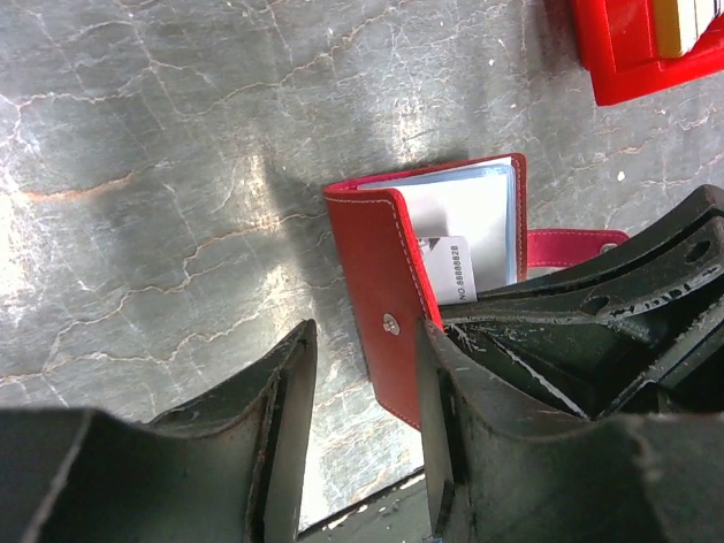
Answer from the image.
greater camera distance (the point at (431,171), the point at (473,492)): the point at (431,171)
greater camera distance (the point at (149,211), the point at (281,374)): the point at (149,211)
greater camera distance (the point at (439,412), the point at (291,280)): the point at (291,280)
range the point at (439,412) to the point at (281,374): 35 mm
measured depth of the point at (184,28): 150 mm
